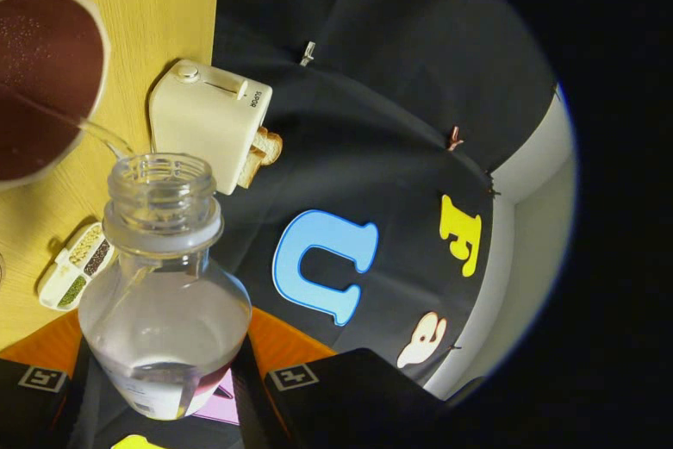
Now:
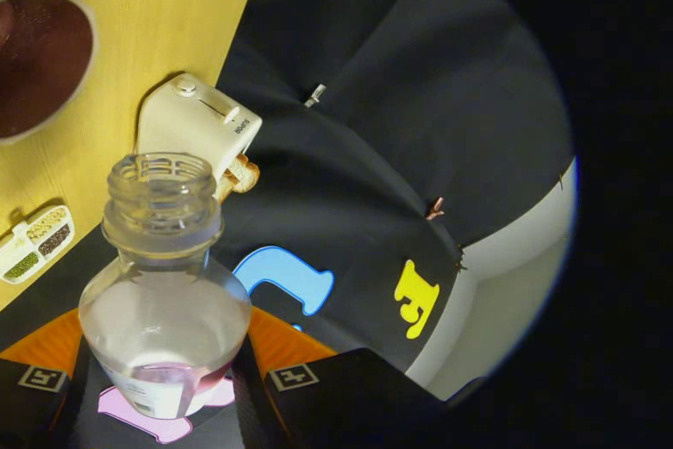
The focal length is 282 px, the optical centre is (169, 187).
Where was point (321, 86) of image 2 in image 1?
[311, 43]
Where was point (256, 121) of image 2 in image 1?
[266, 90]
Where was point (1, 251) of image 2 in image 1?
[48, 283]
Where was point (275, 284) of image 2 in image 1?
[322, 248]
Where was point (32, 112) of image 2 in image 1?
[55, 137]
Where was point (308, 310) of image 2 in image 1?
[361, 268]
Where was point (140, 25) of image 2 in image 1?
[123, 20]
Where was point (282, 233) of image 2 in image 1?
[315, 195]
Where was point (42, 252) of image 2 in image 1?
[88, 272]
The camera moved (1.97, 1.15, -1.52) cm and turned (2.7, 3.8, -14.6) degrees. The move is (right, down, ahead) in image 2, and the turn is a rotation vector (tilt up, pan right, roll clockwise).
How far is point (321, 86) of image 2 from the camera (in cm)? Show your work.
Match in image 1: (311, 43)
Lens distortion: too large to triangulate
Estimated depth ≈ 90.9 cm
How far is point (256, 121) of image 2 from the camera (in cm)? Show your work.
Match in image 1: (266, 90)
Lens distortion: too large to triangulate
Estimated depth ≈ 40.3 cm
